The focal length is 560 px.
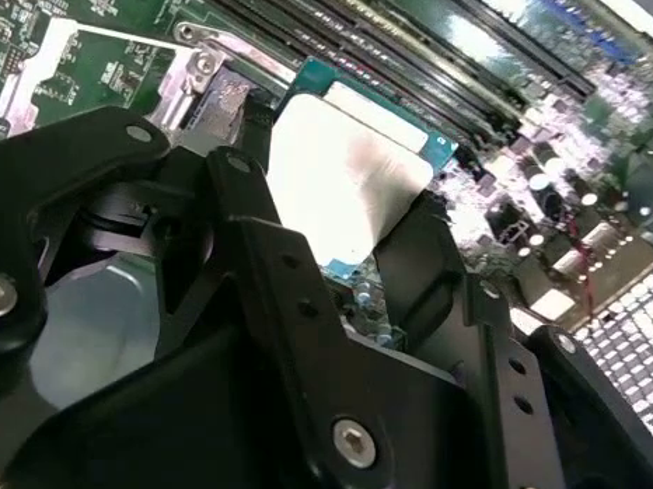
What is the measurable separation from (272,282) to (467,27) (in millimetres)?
171

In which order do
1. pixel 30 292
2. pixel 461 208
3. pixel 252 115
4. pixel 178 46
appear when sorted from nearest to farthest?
pixel 30 292
pixel 252 115
pixel 178 46
pixel 461 208

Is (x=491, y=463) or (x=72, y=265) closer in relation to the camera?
(x=491, y=463)

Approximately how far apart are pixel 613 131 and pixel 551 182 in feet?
0.107

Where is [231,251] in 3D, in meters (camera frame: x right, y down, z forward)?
(-0.015, 0.001, 0.088)

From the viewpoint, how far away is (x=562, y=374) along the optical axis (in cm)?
10.8

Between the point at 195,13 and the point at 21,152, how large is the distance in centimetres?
14.5

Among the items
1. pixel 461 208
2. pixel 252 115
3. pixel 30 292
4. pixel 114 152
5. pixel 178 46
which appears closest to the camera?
pixel 30 292

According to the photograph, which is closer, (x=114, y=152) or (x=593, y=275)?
(x=114, y=152)

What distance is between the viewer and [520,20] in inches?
8.35

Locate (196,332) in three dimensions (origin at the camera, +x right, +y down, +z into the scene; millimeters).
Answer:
(-22, 15, 94)

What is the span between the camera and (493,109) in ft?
0.747

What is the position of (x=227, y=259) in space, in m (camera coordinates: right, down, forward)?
(-0.016, 0.002, 0.088)

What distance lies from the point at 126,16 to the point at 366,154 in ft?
0.415

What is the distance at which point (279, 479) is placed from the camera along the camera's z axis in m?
0.063

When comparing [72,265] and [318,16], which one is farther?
[318,16]

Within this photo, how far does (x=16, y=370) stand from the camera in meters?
0.061

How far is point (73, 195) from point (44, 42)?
107 mm

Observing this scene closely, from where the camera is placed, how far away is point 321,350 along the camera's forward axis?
73mm

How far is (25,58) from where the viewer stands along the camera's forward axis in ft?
0.699

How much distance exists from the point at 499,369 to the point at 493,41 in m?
0.162

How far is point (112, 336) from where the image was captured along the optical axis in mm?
243

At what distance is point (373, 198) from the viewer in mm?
149
